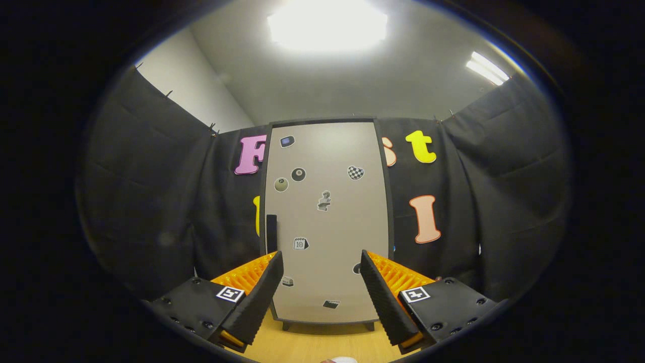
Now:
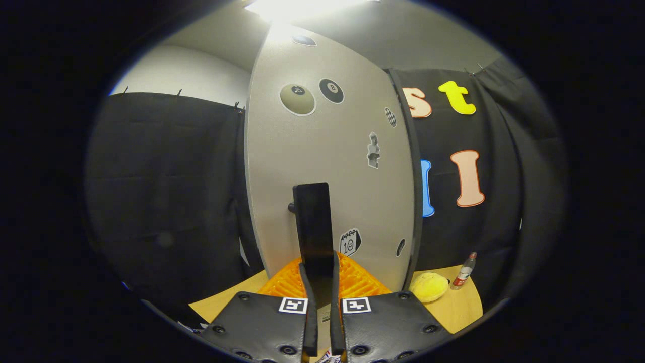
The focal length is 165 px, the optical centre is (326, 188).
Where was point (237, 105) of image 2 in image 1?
[212, 126]
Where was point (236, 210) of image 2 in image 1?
[193, 234]
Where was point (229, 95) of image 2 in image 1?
[206, 114]
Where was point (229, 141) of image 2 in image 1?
[197, 162]
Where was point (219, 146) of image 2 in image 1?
[188, 164]
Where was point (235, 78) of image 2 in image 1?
[217, 97]
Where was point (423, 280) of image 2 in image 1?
hidden
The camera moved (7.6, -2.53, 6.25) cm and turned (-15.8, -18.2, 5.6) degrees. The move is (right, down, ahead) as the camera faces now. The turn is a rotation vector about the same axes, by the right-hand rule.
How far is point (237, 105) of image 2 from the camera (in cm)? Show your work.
Same point in image 1: (212, 126)
Lens distortion: too large to triangulate
Depth by eye ≈ 118.8 cm
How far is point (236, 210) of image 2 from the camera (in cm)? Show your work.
Same point in image 1: (193, 234)
Lens distortion: too large to triangulate
Depth by eye ≈ 102.4 cm
